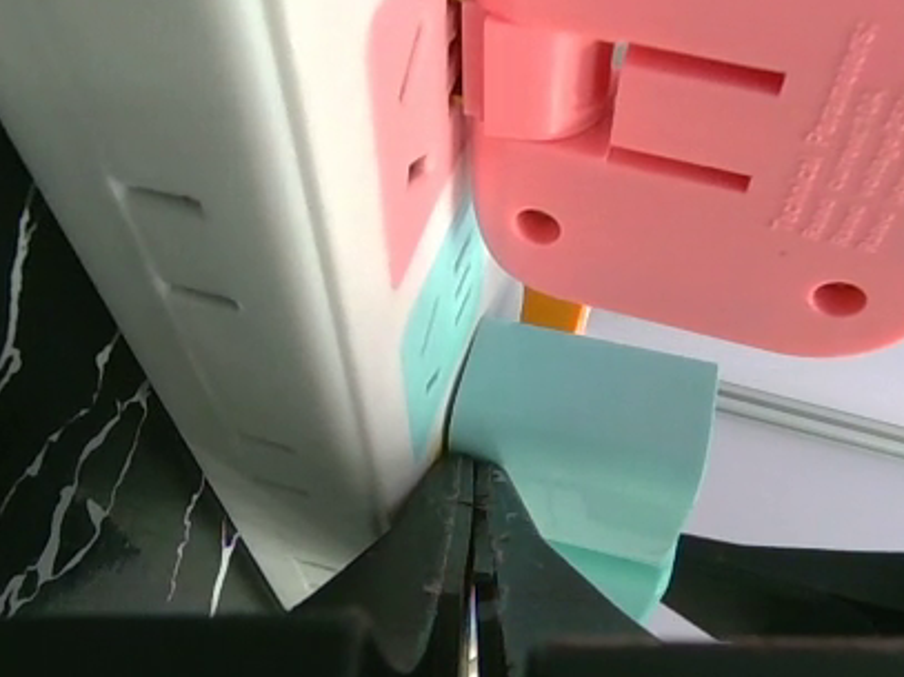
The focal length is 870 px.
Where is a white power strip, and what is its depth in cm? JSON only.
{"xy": [161, 5], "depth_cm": 5.3}
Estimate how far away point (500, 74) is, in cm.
8.5
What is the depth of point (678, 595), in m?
0.235
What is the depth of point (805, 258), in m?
0.093
